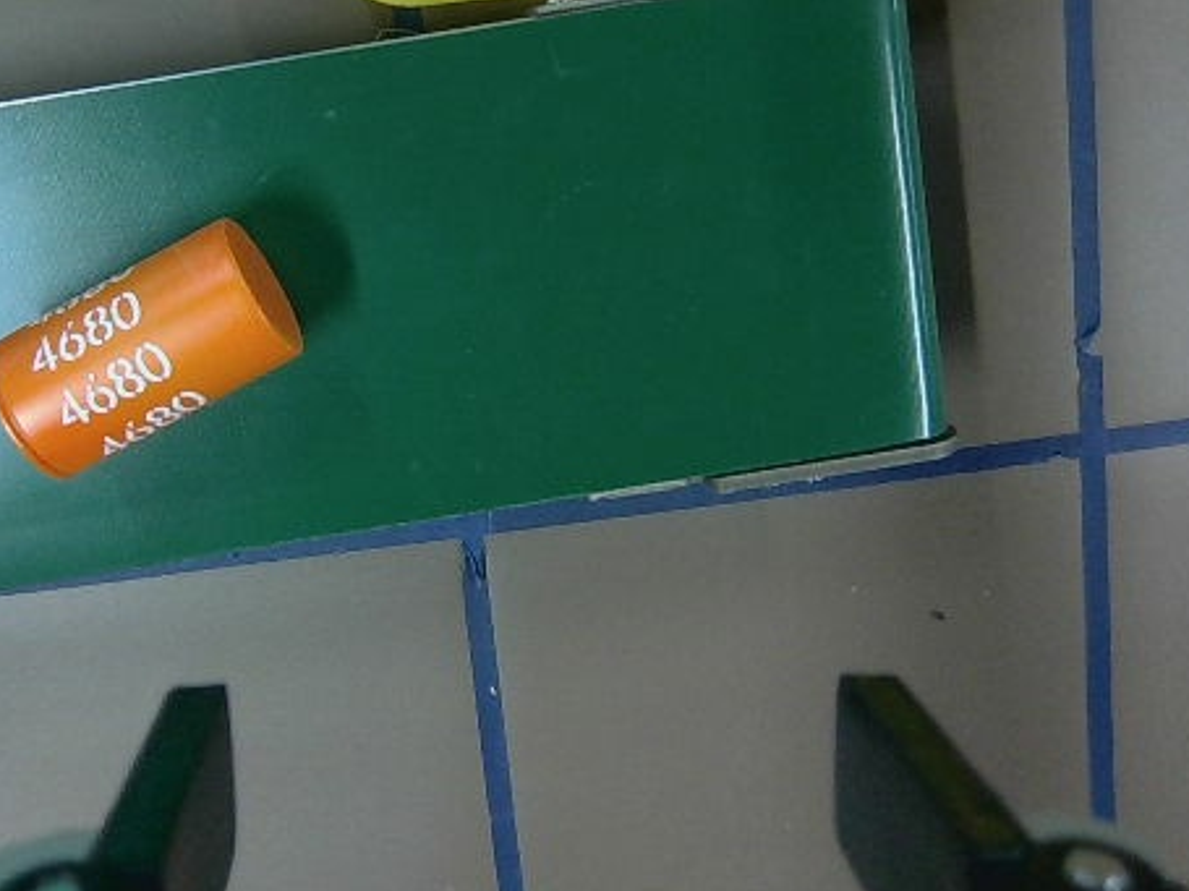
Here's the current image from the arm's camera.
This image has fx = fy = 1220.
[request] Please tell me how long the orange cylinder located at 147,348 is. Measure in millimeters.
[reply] 89 millimeters
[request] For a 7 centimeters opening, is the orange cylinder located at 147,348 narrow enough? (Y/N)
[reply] Y
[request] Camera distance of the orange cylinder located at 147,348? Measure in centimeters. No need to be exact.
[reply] 35 centimeters
